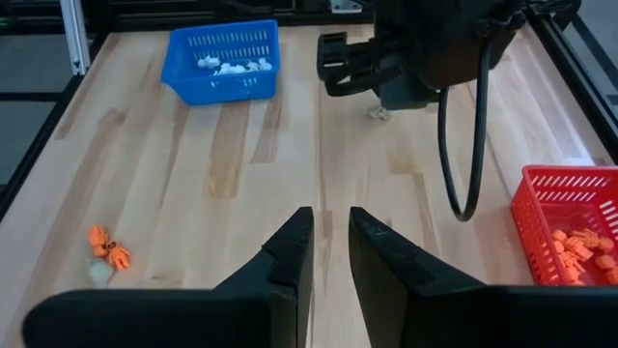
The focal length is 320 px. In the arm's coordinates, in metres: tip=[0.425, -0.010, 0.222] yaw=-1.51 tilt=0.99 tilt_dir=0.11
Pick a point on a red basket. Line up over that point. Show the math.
Red basket: pixel (565, 199)
Where the gripper would land: (334, 334)
Error right in the image ≈ 0.255 m
Error up in the image ≈ 0.126 m
Image right, in the arm's axes = (cos(yaw), sin(yaw)) = (cos(-1.51), sin(-1.51)) = (0.061, -0.998)
Image up, in the arm's axes = (-sin(yaw), cos(yaw)) = (0.998, 0.061)
Move = error right × image right + error up × image up = 0.255 × (0.061, -0.998) + 0.126 × (0.998, 0.061) = (0.141, -0.247) m
New position = tip + move = (0.425, -0.010) + (0.141, -0.247) = (0.566, -0.257) m
Distance to move = √(0.141² + (-0.247)²) = 0.284 m
Lined up before moving (within 0.02 m)? 0.284 ≥ 0.02, so no
